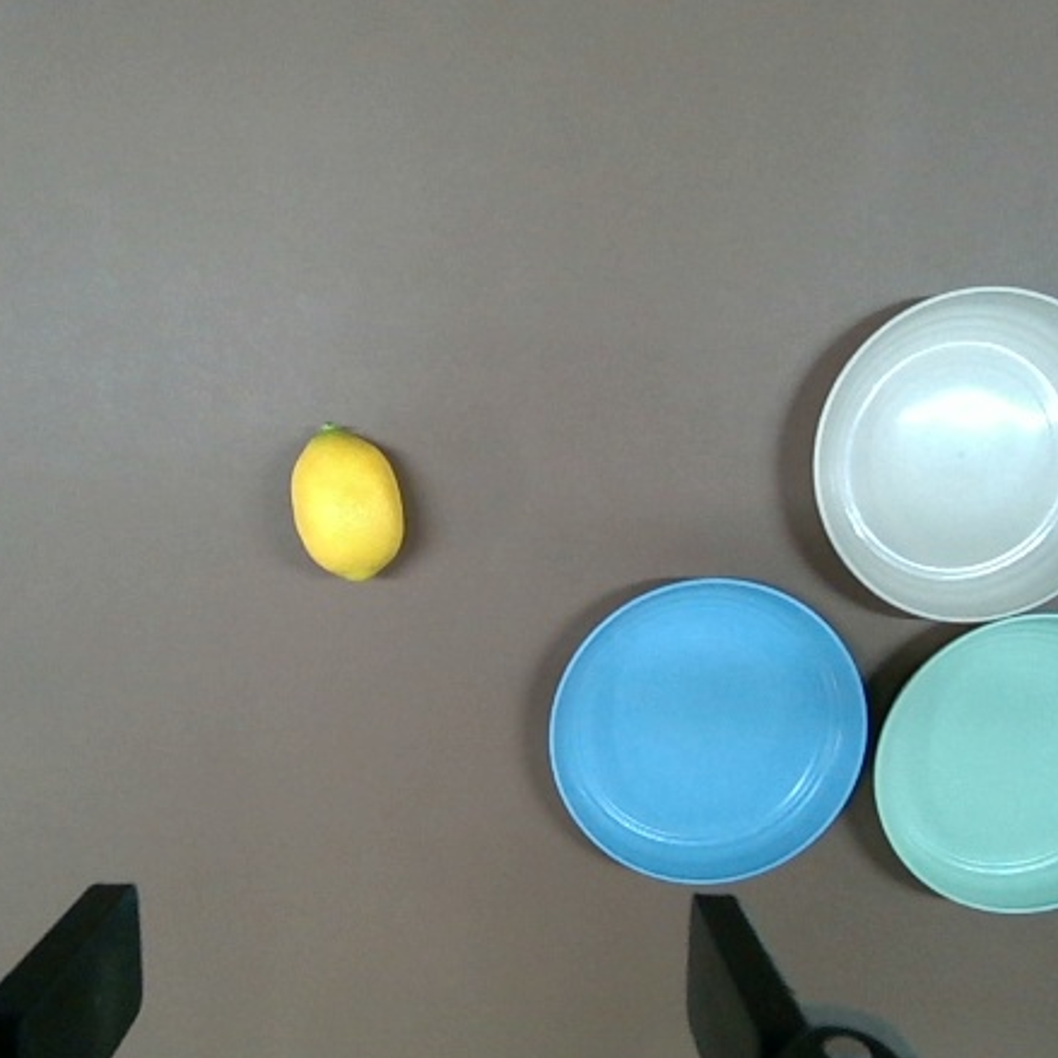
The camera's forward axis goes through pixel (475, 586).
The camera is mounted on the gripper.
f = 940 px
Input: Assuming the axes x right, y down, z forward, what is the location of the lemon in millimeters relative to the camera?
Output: (-70, -46, 518)
